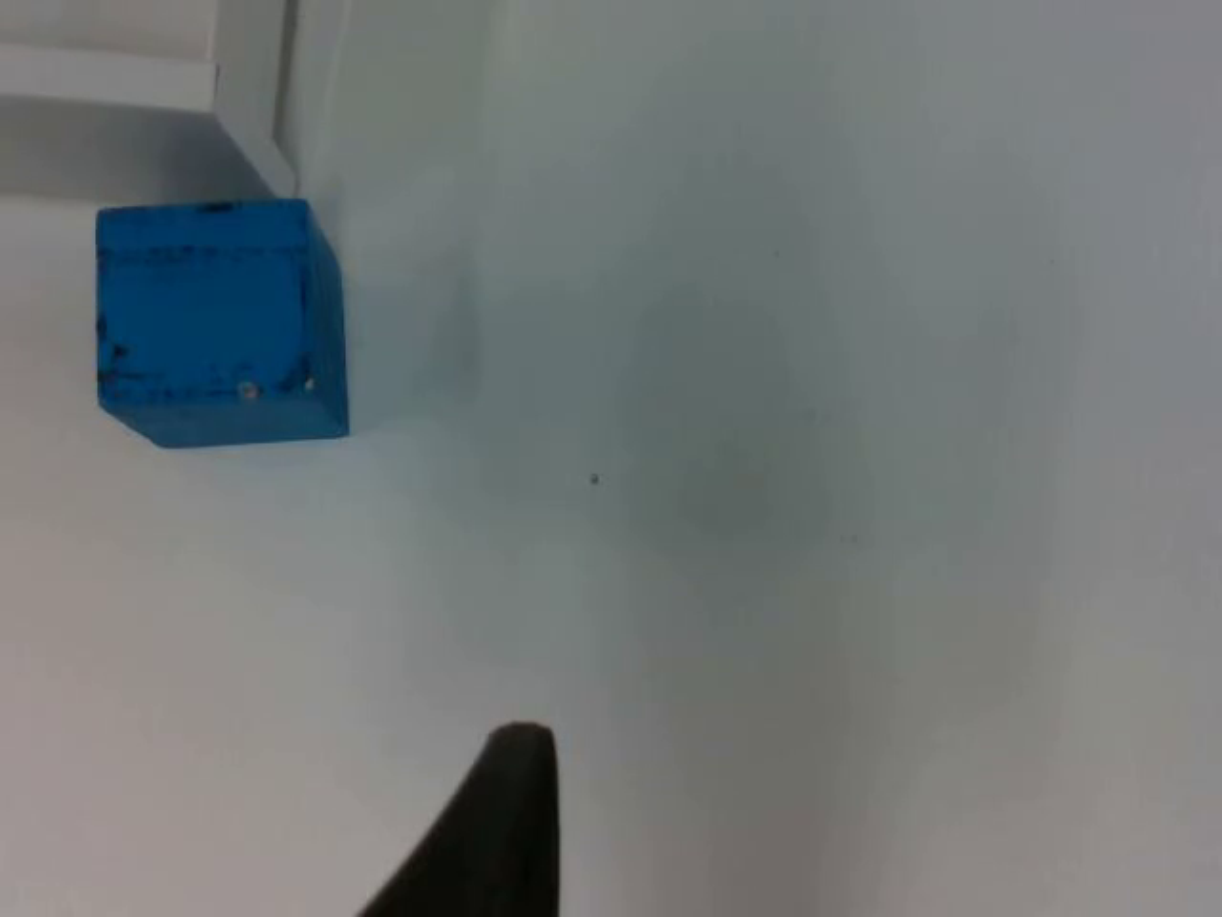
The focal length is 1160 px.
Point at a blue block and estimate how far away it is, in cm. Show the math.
Position in the image: (218, 295)
Opposite edges: (213, 204), (225, 444)
Apparent size = √((225 − 213)² + (444 − 204)²) = 240 px
Actual size ≈ 6.3 cm
Depth = focal length × actual size ÷ apparent size = 1160 × 6.3 ÷ 240 = 30.4 cm
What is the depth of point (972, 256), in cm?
34.5
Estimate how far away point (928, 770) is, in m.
0.318
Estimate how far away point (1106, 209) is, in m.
0.349
